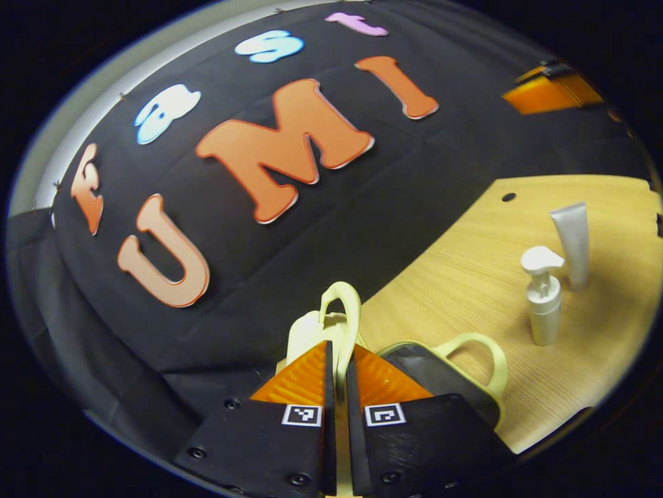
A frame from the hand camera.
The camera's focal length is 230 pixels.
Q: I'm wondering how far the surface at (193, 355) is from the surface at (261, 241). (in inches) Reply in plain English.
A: Straight-line distance, the surface at (261, 241) to the surface at (193, 355): 20 inches.
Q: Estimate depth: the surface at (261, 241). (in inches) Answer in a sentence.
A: From the viewpoint of this photo, the surface at (261, 241) is 21 inches away.
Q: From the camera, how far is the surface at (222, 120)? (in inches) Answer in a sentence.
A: From where the picture was taken, the surface at (222, 120) is about 16 inches away.
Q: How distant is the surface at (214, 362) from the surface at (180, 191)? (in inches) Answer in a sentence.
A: A straight line from the surface at (180, 191) to the surface at (214, 362) would be 24 inches long.
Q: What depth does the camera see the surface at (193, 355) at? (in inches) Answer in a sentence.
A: The z-distance from the camera to the surface at (193, 355) is 22 inches.
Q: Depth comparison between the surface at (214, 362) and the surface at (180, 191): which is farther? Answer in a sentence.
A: Between the surface at (214, 362) and the surface at (180, 191), the more distant from the lens is the surface at (214, 362).
